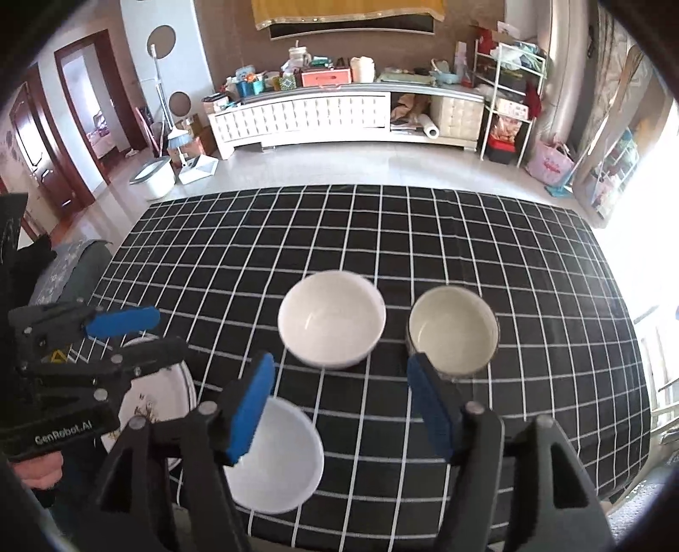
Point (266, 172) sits 52.4 in from the camera.
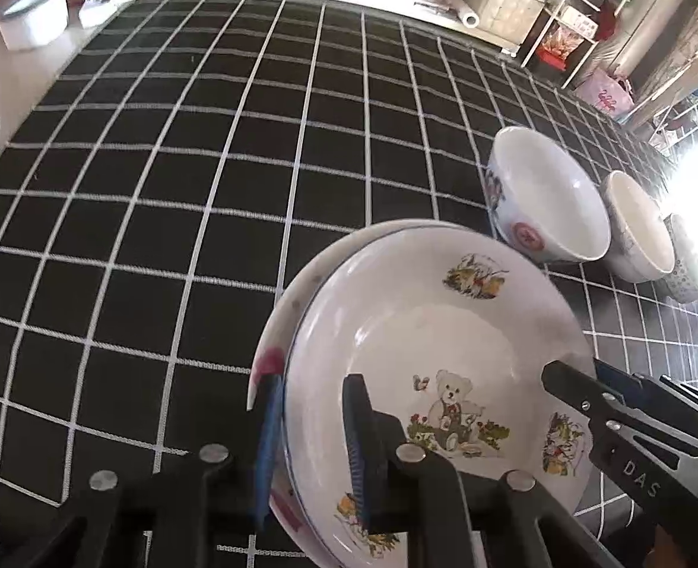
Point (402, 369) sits 6.4 in from the camera.
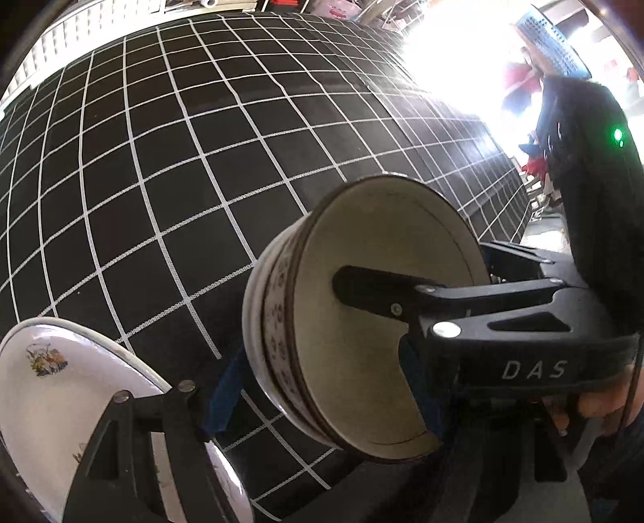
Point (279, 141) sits 6.1 in from the camera.
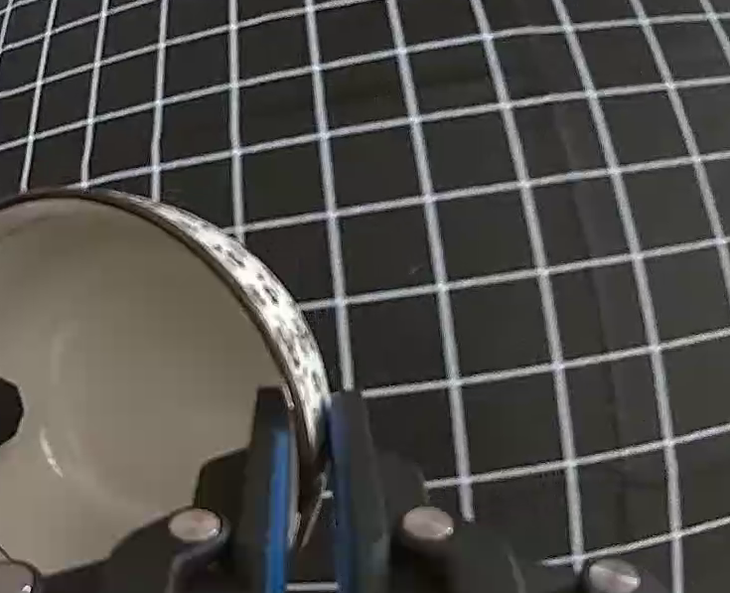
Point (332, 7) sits 13.0 in from the camera.
